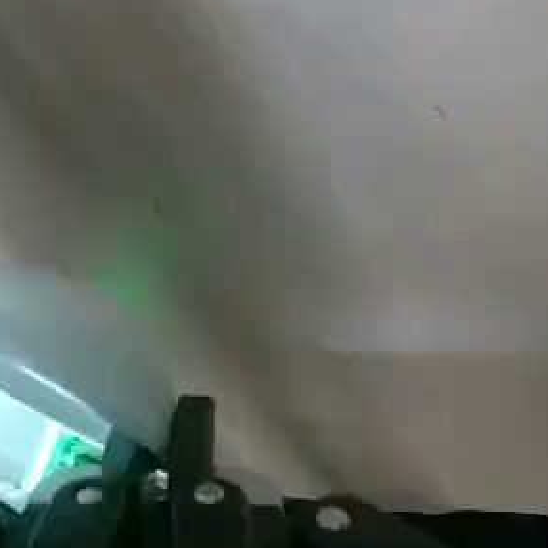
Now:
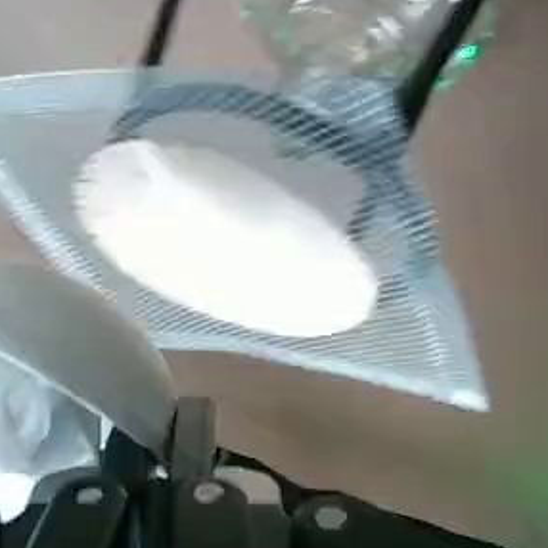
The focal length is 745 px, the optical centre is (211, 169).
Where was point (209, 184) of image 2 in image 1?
out of view
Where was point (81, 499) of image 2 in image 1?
on the gripper
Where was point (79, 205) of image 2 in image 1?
out of view
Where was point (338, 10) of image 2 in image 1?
out of view
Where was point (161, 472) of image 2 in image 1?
on the gripper
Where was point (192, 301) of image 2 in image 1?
out of view
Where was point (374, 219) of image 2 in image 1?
out of view
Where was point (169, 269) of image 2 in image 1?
out of view
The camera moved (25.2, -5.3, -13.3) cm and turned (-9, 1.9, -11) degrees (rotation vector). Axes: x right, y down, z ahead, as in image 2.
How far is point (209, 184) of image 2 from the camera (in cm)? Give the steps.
In image 1: out of view, so can't triangulate
Depth by eye ≈ 16.9 cm
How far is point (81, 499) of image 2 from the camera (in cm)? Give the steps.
In image 1: it moves with the camera, so can't triangulate
Depth by eye ≈ 10.7 cm
